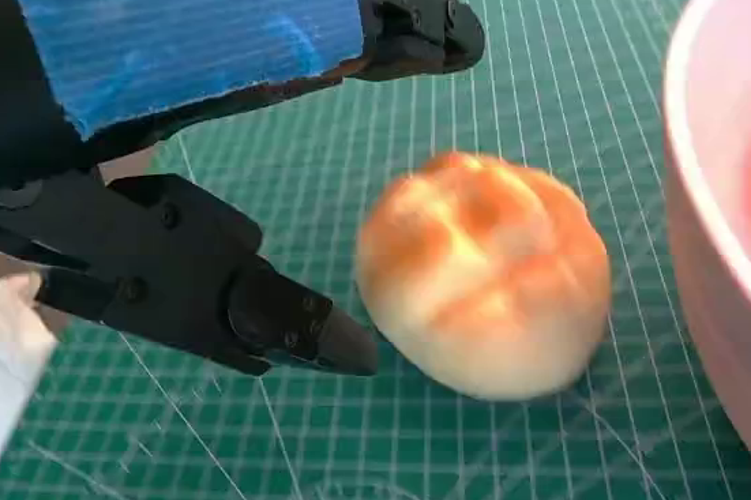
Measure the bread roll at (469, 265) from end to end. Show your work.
True span ~ 7.6 cm
Endpoints: (371, 212), (601, 336)
Span in the image = sqrt((601 - 371)**2 + (336 - 212)**2) = 261 px
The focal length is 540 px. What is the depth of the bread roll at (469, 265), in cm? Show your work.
Distance = focal length * true span / span in the image = 540 * 7.6 / 261 = 15.7 cm
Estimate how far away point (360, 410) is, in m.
0.17
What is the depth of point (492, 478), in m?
0.15
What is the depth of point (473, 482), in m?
0.15
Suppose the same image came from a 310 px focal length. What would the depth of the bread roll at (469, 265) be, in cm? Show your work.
Distance = focal length * true span / span in the image = 310 * 7.6 / 261 = 9.0 cm
